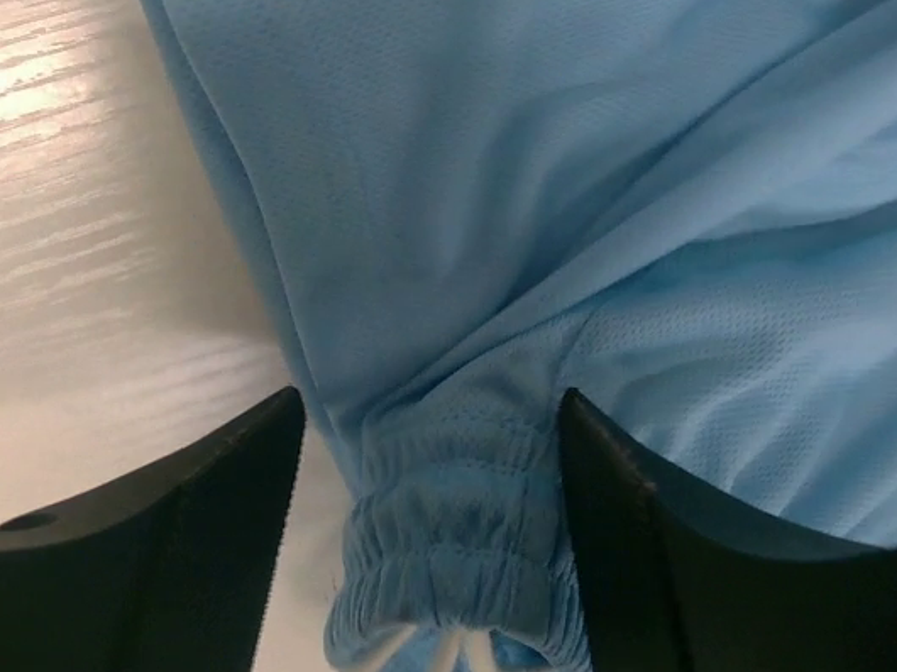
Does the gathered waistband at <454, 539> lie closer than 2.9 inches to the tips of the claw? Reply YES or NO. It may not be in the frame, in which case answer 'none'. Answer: YES.
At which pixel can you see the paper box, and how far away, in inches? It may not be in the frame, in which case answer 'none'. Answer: none
